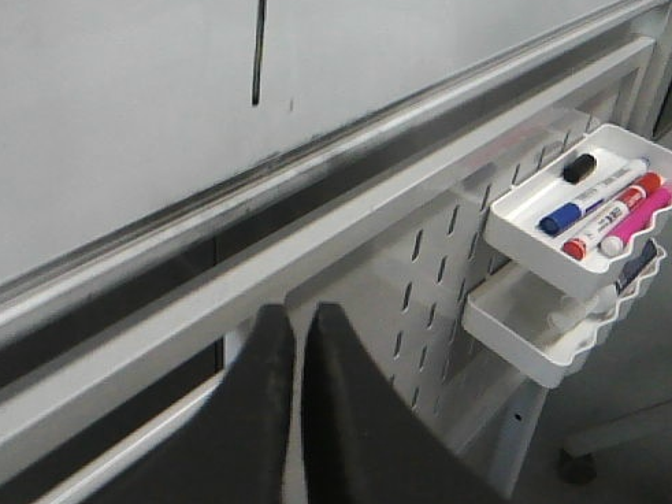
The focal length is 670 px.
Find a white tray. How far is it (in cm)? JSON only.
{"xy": [512, 232], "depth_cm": 46.3}
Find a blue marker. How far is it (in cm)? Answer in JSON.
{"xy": [554, 222], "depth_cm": 48.3}
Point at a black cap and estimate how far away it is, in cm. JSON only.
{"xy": [582, 166], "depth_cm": 54.7}
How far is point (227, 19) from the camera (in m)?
0.218
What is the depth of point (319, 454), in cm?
8.0
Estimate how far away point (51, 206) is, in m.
0.199
